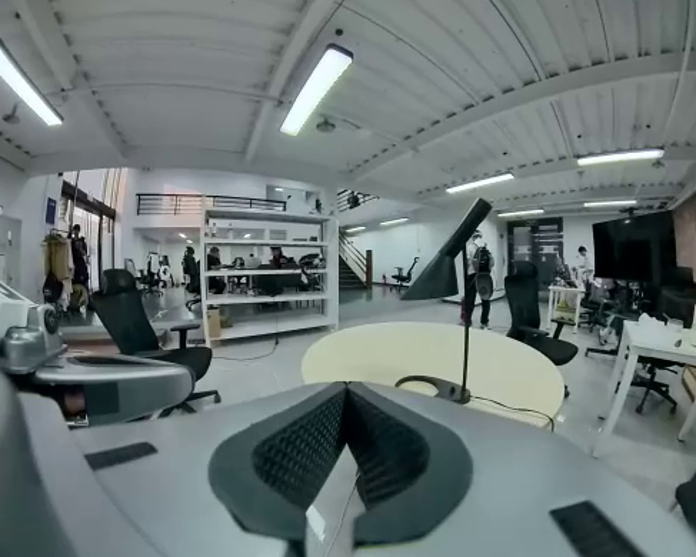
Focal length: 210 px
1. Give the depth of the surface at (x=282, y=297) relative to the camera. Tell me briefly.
3.13 meters or so.
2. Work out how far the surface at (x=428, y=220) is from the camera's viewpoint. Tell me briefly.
Estimated at 5.46 meters.
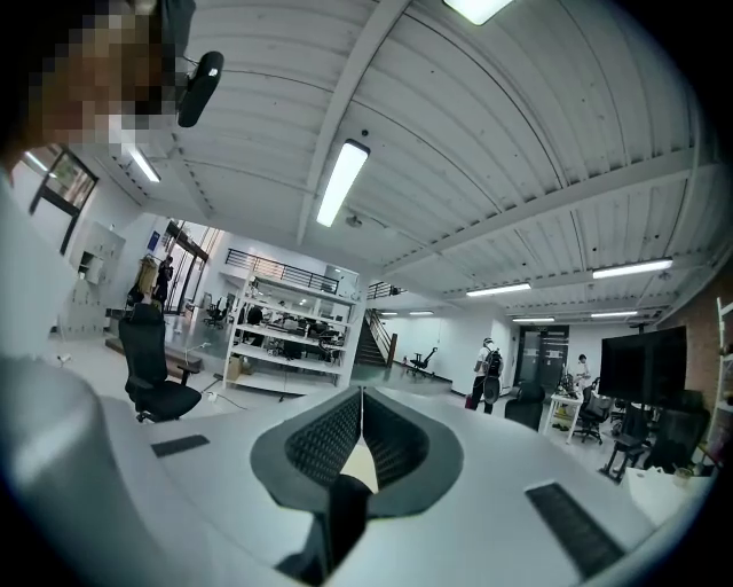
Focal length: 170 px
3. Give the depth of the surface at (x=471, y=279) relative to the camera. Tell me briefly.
3.41 meters or so.
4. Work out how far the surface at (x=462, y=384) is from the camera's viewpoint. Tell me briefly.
Estimated at 4.34 meters.
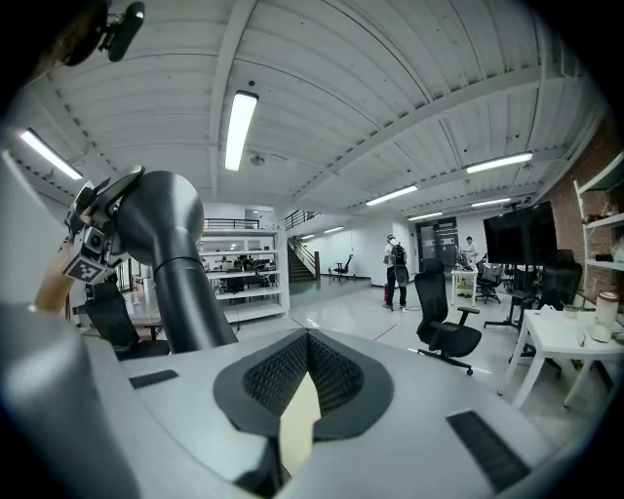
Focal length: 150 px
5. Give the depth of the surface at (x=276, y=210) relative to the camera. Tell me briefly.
3.66 meters or so.
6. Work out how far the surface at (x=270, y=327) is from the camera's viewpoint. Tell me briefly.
Estimated at 2.66 meters.
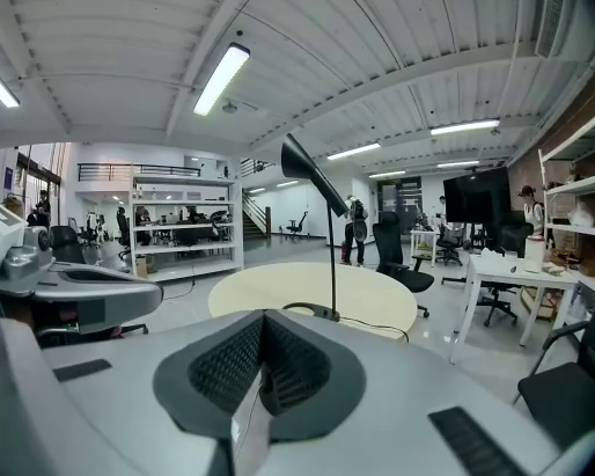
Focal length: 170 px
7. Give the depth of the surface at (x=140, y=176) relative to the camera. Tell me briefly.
2.08 meters or so.
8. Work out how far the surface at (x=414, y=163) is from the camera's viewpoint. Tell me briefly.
Estimated at 5.02 meters.
